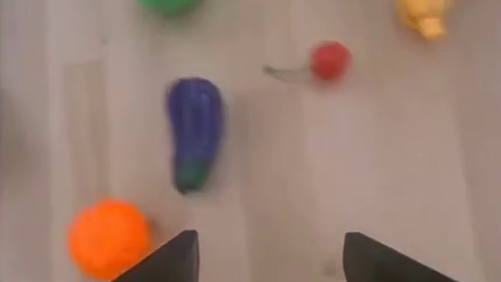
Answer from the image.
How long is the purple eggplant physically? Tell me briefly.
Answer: Physically, the purple eggplant is about 7.0 centimeters in length.
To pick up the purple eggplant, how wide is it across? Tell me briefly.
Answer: The span of the purple eggplant from edge to edge is 3.0 centimeters.
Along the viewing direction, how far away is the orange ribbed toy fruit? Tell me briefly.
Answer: In camera coordinates, the orange ribbed toy fruit has a depth of 22.8 centimeters.
